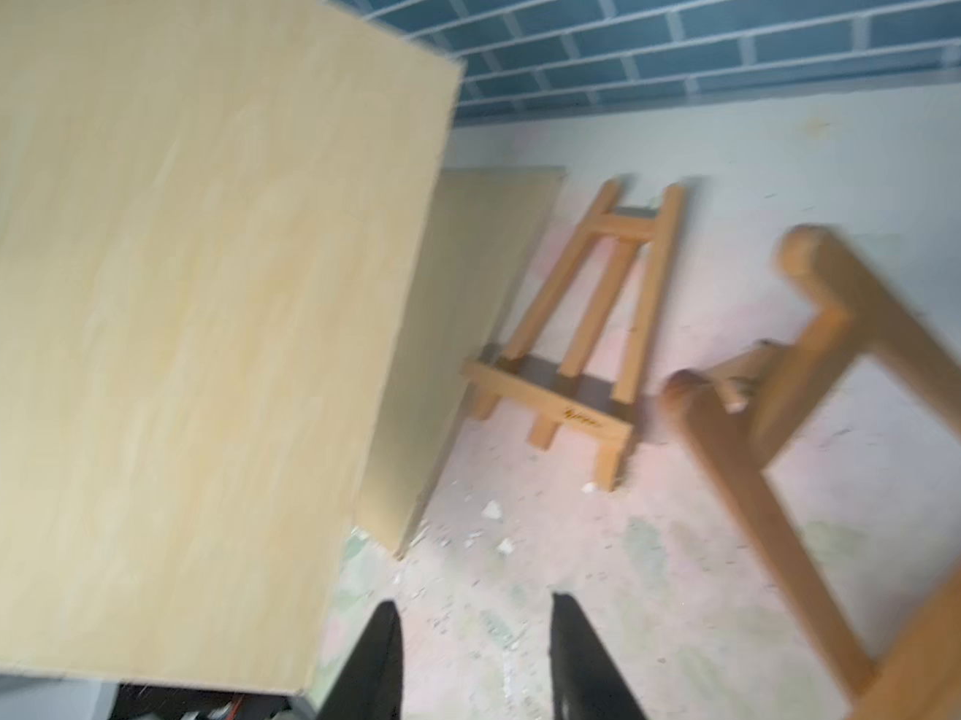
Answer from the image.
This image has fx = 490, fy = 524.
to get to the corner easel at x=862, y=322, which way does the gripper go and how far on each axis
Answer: In gripper coordinates, the offset from the fingertips to the corner easel at x=862, y=322 is 15.1 centimeters right, 0.9 centimeters up and 11.0 centimeters forward.
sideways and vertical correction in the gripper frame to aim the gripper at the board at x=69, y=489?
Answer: To center the board at x=69, y=489 on the tool axis, the gripper moves 22.6 centimeters left and 10.9 centimeters down.
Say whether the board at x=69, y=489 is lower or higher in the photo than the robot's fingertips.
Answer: The board at x=69, y=489 is higher in the photo.
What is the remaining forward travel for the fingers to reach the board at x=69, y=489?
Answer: Projected onto the approach axis, the distance from the fingertips to the board at x=69, y=489 comes to 14.9 centimeters.
